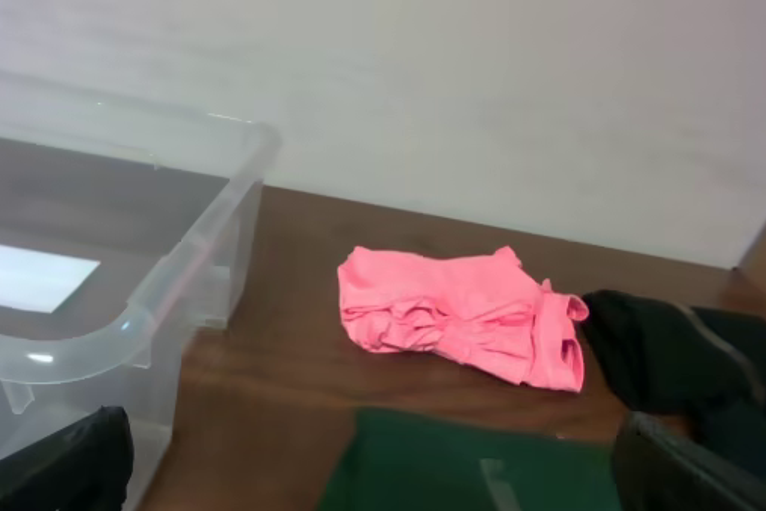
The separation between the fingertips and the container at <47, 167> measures 40.9 centimeters.
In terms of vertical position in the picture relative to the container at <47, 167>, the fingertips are further down.
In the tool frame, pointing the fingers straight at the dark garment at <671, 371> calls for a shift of 22.6 centimeters to the right and 15.1 centimeters down.
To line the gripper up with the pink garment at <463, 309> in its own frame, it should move 7.3 centimeters to the right and 12.3 centimeters down.
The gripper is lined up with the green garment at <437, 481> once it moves 3.3 centimeters to the right and 12.6 centimeters down.
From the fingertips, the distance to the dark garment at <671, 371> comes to 35.8 centimeters.
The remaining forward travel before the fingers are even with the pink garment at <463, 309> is 27.9 centimeters.
